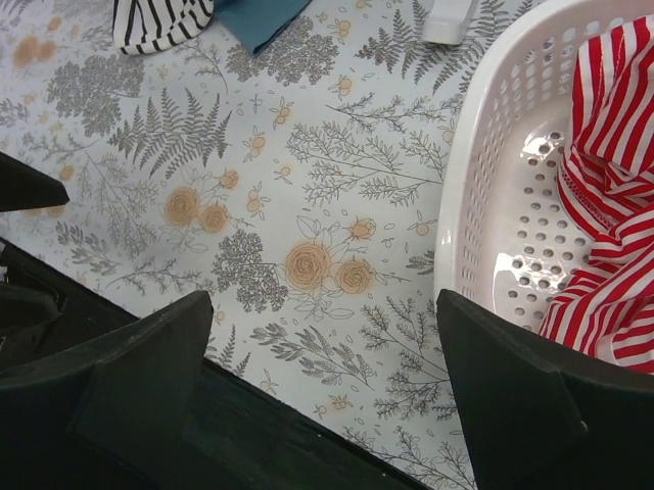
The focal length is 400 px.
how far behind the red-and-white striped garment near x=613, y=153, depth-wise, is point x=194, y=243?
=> 15.7 cm.
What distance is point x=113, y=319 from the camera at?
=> 39.6 cm.
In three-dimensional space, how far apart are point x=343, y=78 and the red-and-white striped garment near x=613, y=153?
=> 22.2 cm.
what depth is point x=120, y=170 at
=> 42.7 cm.
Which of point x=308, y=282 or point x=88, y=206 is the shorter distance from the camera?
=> Point x=308, y=282.
